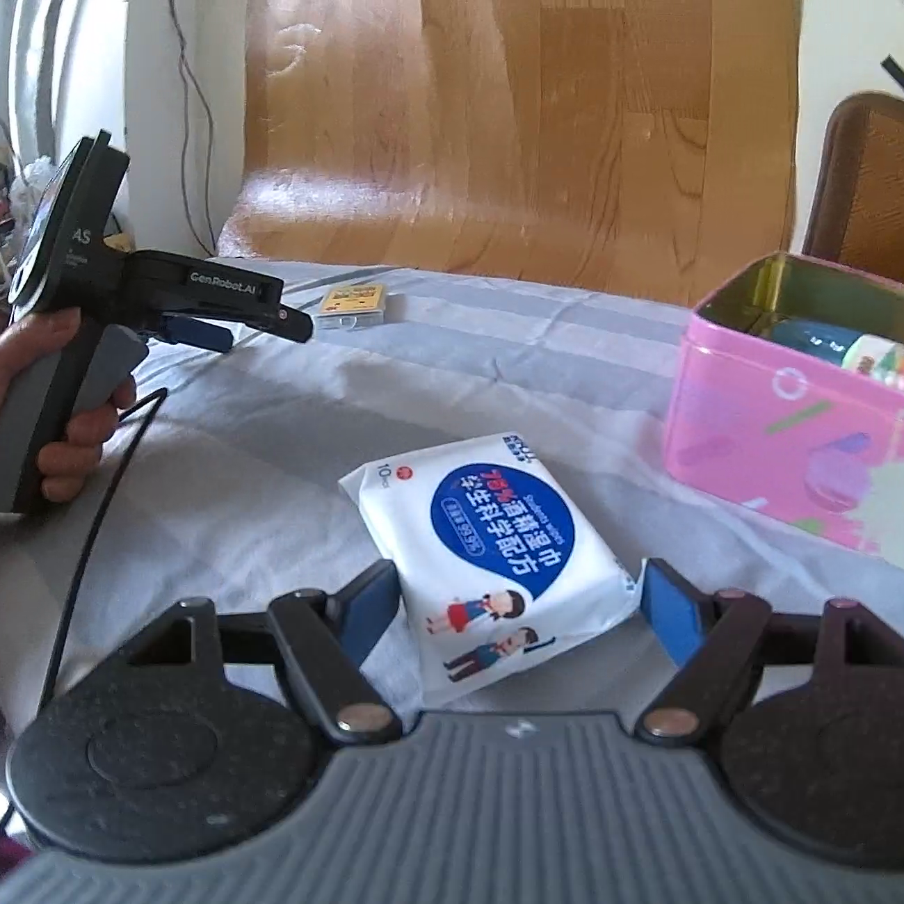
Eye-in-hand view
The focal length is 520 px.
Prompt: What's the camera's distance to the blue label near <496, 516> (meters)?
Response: Approximately 0.15 meters.

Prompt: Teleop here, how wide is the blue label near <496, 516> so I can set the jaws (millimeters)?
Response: My estimate is 44 millimeters.

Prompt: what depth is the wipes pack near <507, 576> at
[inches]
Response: I'd estimate 5 inches.

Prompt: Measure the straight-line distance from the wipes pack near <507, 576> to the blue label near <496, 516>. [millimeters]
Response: The distance is about 21 millimeters.

